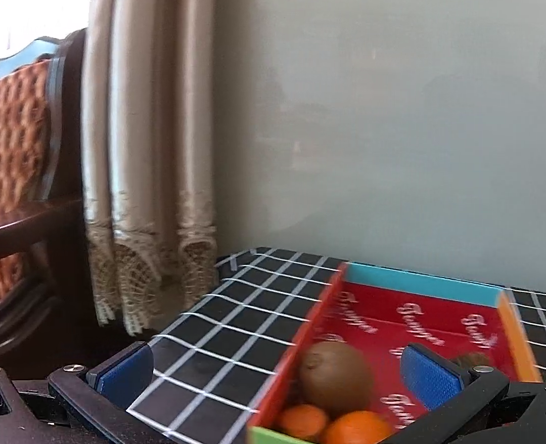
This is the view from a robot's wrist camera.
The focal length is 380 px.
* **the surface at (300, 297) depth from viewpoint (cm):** 42
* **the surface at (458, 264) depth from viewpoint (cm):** 51
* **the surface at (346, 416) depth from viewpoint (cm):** 19
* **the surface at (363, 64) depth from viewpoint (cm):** 50
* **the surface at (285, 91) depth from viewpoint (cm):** 56
